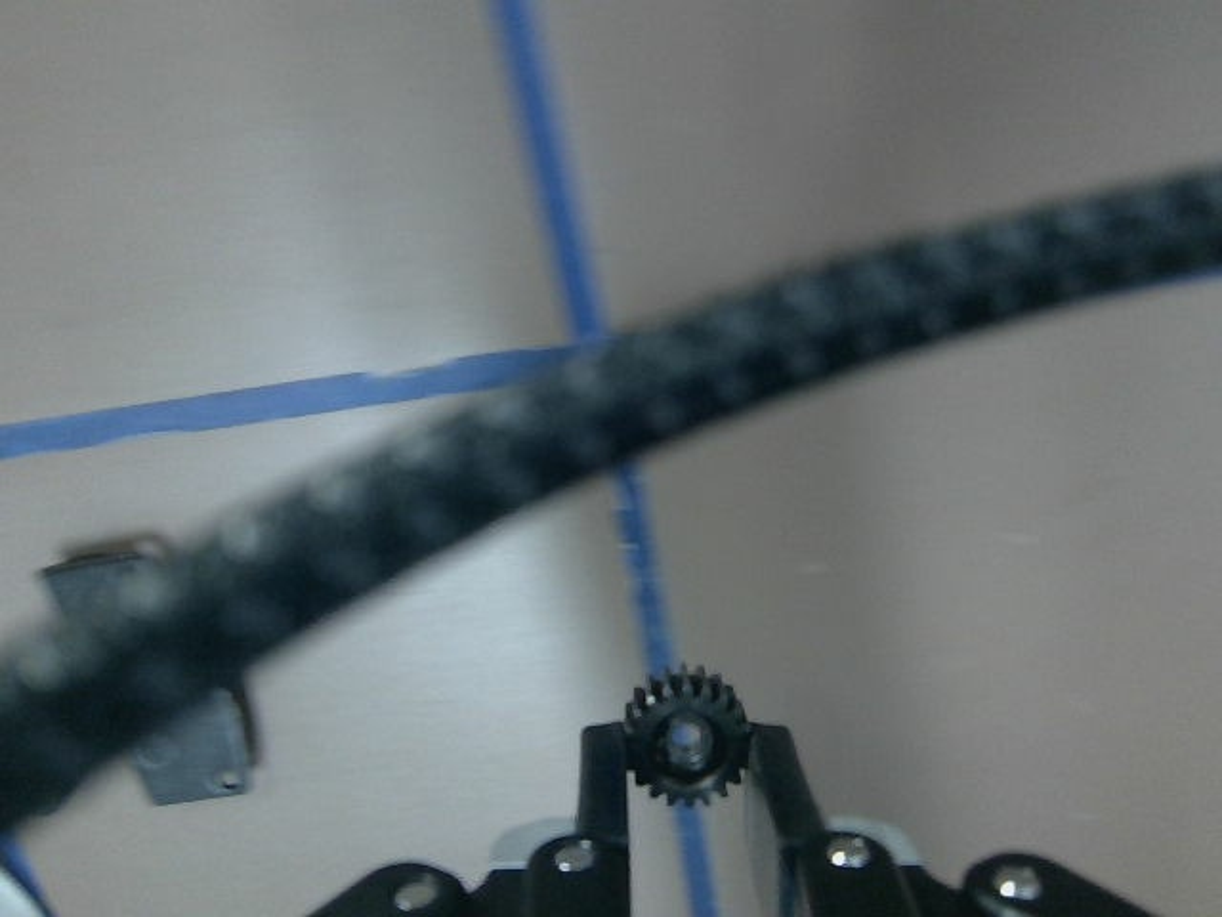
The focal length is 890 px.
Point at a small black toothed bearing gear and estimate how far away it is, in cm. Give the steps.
Pixel: (684, 725)
Edges: (680, 670), (696, 800)
Size in pixels = √((696 − 680)² + (800 − 670)²) = 131 px
Physical size ≈ 2.1 cm
Depth = focal length × physical size ÷ size in pixels = 890 × 2.1 ÷ 131 = 14.3 cm
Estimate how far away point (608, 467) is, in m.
0.144
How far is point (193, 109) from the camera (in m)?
0.222
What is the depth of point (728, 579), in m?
0.267
